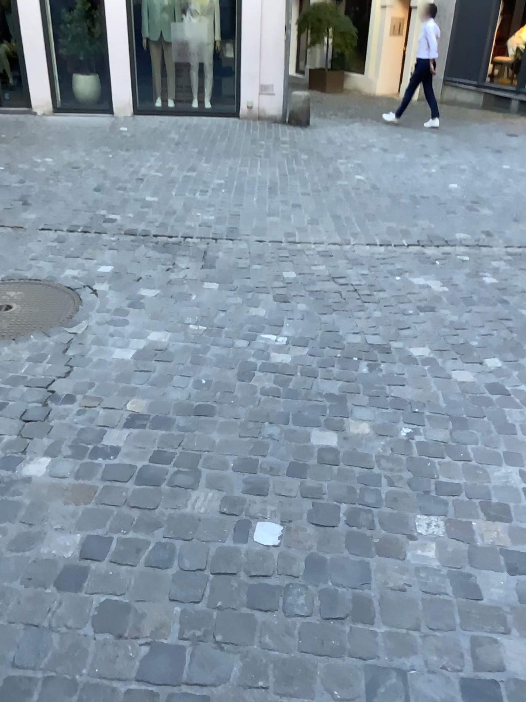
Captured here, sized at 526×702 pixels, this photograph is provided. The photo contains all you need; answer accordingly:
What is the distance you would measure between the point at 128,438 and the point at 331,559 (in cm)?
86

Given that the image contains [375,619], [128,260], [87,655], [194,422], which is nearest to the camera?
[87,655]

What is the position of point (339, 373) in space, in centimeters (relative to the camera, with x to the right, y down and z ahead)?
(34, 13, 259)

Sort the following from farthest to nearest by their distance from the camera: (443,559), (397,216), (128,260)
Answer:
(397,216)
(128,260)
(443,559)

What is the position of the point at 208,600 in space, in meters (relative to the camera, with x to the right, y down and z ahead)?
(-0.14, 0.67, 1.52)

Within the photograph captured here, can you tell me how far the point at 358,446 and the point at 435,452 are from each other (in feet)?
0.90

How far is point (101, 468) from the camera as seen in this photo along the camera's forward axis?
1962 mm

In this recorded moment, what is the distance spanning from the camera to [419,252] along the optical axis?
4.09 meters

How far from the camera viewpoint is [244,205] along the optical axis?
499 cm

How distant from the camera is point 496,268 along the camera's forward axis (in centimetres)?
385

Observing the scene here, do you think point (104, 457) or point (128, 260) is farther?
point (128, 260)

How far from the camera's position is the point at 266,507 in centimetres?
183

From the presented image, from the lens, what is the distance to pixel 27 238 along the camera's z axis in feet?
13.4

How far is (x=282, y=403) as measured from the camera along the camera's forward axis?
2.37 m

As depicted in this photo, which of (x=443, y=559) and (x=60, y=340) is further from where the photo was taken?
(x=60, y=340)

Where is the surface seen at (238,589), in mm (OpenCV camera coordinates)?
(-62, 651, 1550)

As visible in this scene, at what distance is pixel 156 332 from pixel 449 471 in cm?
153

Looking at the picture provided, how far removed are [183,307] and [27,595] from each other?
1.85 metres

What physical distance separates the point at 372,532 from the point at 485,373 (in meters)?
1.21

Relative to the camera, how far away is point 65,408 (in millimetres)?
2266

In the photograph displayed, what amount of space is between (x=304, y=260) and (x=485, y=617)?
8.85ft

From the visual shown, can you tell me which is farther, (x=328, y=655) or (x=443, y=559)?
(x=443, y=559)

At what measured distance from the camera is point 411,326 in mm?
3041
